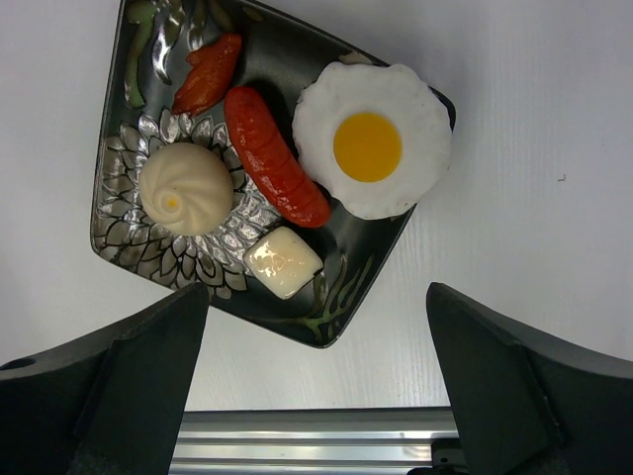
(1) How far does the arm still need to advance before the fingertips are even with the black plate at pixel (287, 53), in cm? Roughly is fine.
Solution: I'd say 13 centimetres.
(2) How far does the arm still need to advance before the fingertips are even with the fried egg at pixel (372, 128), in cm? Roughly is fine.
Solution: I'd say 10 centimetres.
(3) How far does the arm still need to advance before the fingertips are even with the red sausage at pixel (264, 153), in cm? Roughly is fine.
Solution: I'd say 10 centimetres.
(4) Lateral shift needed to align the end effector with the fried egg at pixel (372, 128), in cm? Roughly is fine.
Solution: 3 centimetres right, more or less.
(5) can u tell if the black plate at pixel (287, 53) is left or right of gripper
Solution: Confirmed: left.
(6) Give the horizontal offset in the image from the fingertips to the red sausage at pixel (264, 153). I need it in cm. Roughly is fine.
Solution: Close to 3 centimetres left.
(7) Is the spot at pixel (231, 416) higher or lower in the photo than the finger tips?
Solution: In the photo, the spot at pixel (231, 416) appears lower than the finger tips.
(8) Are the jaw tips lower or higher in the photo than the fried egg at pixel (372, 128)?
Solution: In the photo, the jaw tips appear lower than the fried egg at pixel (372, 128).
